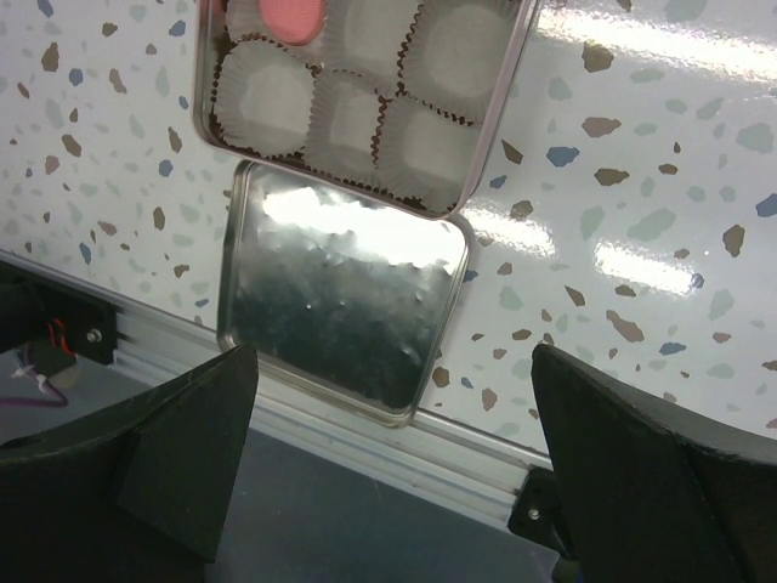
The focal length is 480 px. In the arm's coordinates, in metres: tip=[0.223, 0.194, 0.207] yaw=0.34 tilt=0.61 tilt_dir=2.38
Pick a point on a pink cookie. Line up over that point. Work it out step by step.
Pink cookie: at (295, 21)
Where the gripper would land: (484, 232)
Error right in the image: about -0.123 m
Error up in the image: about 0.133 m
Image right, in the arm's axes = (cos(yaw), sin(yaw)) = (cos(0.34), sin(0.34)) = (0.943, 0.333)
Image up, in the arm's axes = (-sin(yaw), cos(yaw)) = (-0.333, 0.943)
Move = error right * image right + error up * image up = -0.123 * (0.943, 0.333) + 0.133 * (-0.333, 0.943) = (-0.160, 0.084) m
Target = tip + move = (0.223, 0.194) + (-0.160, 0.084) = (0.063, 0.278) m
Distance to move = sqrt((-0.160)^2 + 0.084^2) = 0.181 m
Lined up already (within 0.02 m)? 0.181 >= 0.02, so no
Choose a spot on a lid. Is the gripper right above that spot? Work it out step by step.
Lid: at (341, 282)
Where the gripper would land: (484, 232)
Error right in the image: about -0.108 m
Error up in the image: about -0.045 m
Image right, in the arm's axes = (cos(yaw), sin(yaw)) = (cos(0.34), sin(0.34)) = (0.943, 0.333)
Image up, in the arm's axes = (-sin(yaw), cos(yaw)) = (-0.333, 0.943)
Move = error right * image right + error up * image up = -0.108 * (0.943, 0.333) + (-0.045) * (-0.333, 0.943) = (-0.087, -0.078) m
Target = tip + move = (0.223, 0.194) + (-0.087, -0.078) = (0.136, 0.116) m
Distance to move = sqrt((-0.087)^2 + (-0.078)^2) = 0.117 m
Lined up (within 0.02 m)? 0.117 >= 0.02, so no
